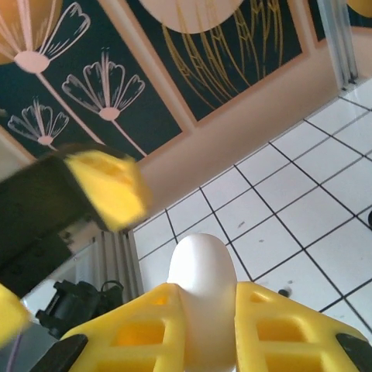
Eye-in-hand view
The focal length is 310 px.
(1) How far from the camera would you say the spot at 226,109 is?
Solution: 753 millimeters.
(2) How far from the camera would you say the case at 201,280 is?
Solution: 88 millimeters.
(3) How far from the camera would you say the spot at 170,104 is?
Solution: 712 millimeters.
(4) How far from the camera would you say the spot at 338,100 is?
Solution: 707 millimeters.
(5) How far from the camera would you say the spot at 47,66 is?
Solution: 611 millimeters.
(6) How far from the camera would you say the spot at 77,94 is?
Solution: 651 millimeters.
